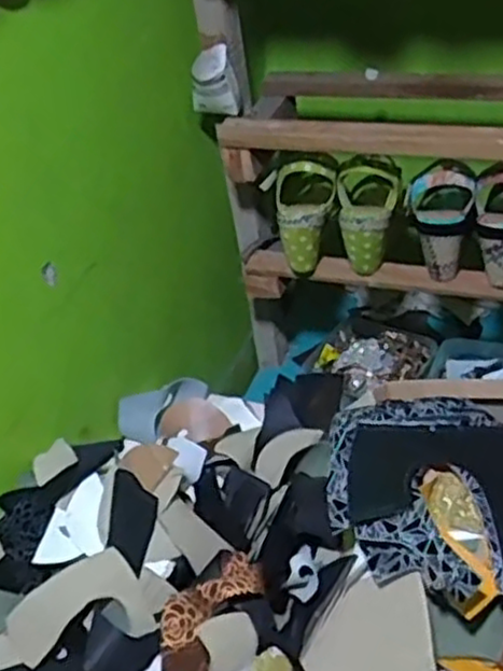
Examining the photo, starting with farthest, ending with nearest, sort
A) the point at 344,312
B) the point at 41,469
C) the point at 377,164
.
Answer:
1. the point at 344,312
2. the point at 377,164
3. the point at 41,469

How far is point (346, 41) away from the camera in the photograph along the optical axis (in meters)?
1.463

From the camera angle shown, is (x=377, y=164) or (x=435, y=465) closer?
(x=435, y=465)

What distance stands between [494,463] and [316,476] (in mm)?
187

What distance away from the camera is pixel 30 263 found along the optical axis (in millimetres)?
775

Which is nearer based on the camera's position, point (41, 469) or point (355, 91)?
point (41, 469)

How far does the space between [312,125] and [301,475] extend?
416 millimetres

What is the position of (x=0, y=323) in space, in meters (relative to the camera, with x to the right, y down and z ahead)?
(-0.236, -0.012, 0.746)

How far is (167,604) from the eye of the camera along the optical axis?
27.86 inches

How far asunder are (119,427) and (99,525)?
0.213 metres

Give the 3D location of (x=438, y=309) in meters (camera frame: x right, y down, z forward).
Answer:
(0.324, -0.045, 1.329)

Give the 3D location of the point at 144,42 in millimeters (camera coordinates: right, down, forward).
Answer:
(-123, -338, 886)

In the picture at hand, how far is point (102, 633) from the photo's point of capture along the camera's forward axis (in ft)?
2.244

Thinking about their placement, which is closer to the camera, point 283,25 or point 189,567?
point 189,567

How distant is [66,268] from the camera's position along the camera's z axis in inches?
32.74

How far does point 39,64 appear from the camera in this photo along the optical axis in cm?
74.0

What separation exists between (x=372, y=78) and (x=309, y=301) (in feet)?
1.576

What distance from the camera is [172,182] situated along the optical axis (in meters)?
1.048

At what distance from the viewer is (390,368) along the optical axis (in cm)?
114.0

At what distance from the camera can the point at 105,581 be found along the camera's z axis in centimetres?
73.5

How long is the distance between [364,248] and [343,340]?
257 millimetres

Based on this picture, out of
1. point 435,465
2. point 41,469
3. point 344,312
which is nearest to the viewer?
point 435,465

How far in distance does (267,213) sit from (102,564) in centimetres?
56.8
